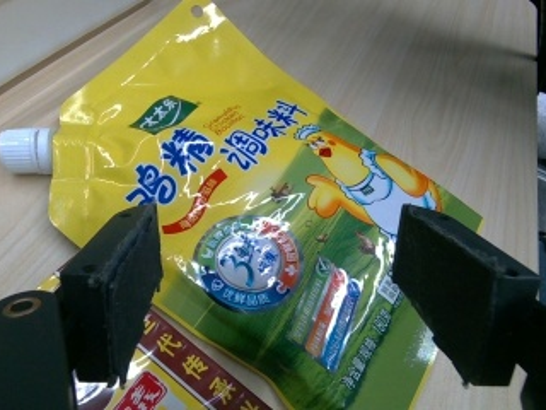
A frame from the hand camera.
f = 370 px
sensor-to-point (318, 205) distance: 16.2 cm.
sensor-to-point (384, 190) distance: 17.7 cm.
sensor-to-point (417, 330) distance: 14.6 cm.
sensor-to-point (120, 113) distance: 18.0 cm.
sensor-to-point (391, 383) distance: 13.5 cm.
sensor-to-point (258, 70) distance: 21.7 cm.
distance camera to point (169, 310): 13.8 cm.
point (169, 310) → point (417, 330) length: 9.5 cm.
